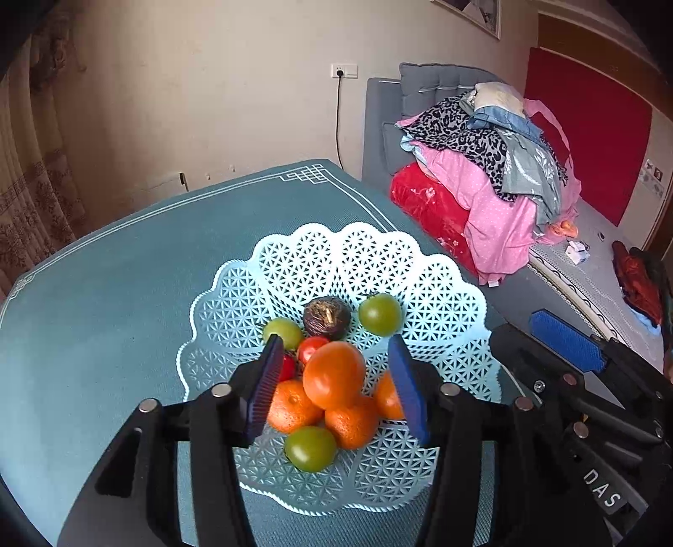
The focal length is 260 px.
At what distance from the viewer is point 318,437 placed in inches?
4.83

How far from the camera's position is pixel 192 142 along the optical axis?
1019 mm

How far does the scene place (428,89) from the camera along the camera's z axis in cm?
117.2

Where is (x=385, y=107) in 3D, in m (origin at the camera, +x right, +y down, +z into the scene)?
(0.311, -1.010, 1.290)

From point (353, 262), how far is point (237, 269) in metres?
0.102

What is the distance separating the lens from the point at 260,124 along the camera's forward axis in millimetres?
1147

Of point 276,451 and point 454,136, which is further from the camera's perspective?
point 454,136

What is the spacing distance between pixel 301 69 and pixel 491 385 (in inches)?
58.68

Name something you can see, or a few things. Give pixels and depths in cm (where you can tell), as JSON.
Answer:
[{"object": "teal mat", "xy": [105, 295]}, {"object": "dark purple fruit", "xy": [327, 318], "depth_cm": 19.4}, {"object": "pale blue lattice basket", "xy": [379, 261], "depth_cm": 22.7}, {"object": "orange tomato", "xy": [335, 375], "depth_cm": 12.8}]

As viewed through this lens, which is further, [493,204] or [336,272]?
[493,204]

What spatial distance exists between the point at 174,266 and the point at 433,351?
0.290 metres

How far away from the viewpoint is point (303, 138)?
132.3 centimetres

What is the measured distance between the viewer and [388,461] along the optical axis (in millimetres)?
126

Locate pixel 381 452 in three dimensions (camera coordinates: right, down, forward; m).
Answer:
(0.031, 0.113, 0.136)

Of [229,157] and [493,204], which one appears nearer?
[493,204]

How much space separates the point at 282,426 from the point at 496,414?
0.122 metres

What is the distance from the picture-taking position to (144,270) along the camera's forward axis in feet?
0.857

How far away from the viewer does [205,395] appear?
72mm
